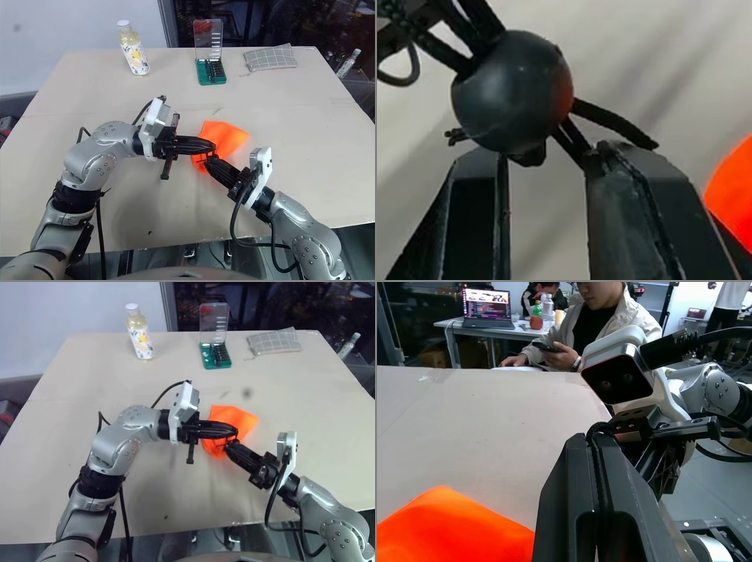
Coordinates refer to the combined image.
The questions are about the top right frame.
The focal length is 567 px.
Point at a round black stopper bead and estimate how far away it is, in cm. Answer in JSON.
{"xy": [513, 95], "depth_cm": 8.8}
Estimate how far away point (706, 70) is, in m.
0.29
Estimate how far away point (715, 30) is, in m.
0.31
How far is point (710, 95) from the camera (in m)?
0.27
